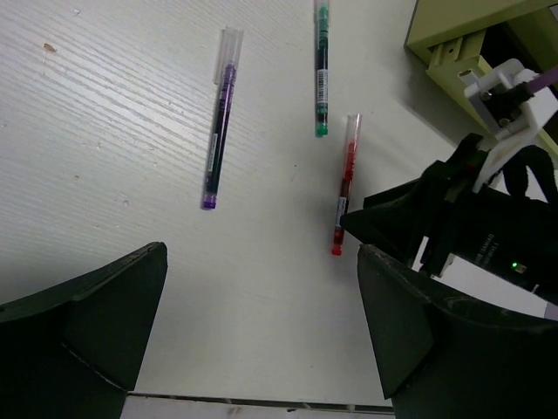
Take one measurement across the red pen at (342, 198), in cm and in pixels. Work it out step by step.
Real span ~ 14.2 cm
Edge pixels: (335, 254), (355, 114)
Apparent span = sqrt((355 - 335)**2 + (254 - 114)**2) = 141 px
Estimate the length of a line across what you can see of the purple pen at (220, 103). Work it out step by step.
Real span ~ 14.3 cm
Edge pixels: (204, 207), (233, 29)
Apparent span = sqrt((233 - 204)**2 + (207 - 29)**2) = 180 px
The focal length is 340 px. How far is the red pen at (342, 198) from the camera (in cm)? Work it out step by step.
Depth = focal length * real span / apparent span = 340 * 14.2 / 141 = 34.2 cm
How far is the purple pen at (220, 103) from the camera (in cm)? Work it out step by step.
Depth = focal length * real span / apparent span = 340 * 14.3 / 180 = 27.0 cm
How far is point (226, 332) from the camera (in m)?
0.291
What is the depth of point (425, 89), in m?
0.398
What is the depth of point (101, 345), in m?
0.095
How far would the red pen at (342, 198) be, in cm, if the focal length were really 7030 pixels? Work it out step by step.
Depth = focal length * real span / apparent span = 7030 * 14.2 / 141 = 708.0 cm
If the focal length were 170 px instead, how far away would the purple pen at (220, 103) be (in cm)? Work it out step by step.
Depth = focal length * real span / apparent span = 170 * 14.3 / 180 = 13.5 cm
